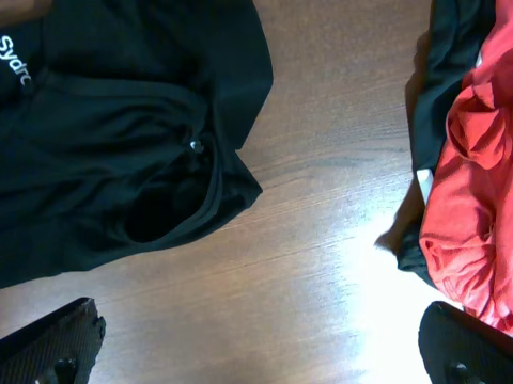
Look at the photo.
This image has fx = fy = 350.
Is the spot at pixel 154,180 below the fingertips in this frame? no
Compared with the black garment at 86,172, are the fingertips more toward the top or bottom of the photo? bottom
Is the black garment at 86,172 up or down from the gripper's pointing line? down
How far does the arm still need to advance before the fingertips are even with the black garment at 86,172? 0.198m
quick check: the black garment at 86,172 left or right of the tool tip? left
